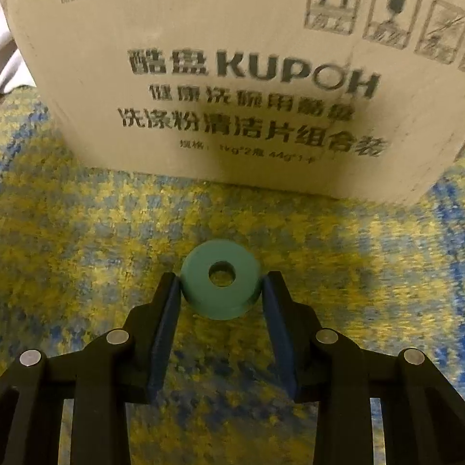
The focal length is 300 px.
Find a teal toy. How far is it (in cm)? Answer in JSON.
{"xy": [220, 276], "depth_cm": 12.8}
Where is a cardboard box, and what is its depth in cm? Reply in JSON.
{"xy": [306, 51], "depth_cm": 9.6}
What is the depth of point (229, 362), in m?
0.130
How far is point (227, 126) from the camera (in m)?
0.139
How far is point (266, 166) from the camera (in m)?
0.159
